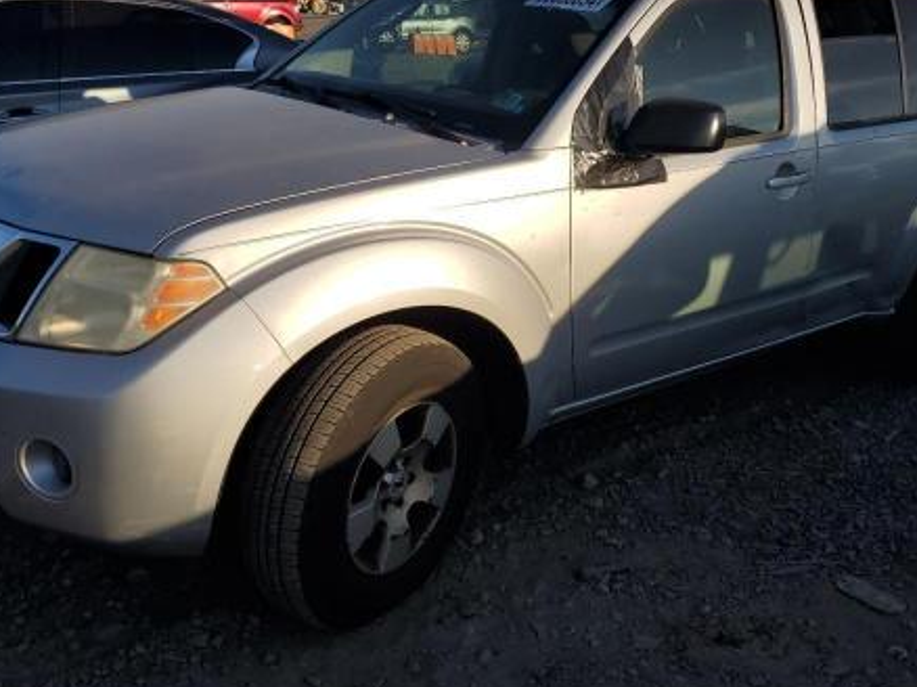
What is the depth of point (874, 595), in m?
3.13
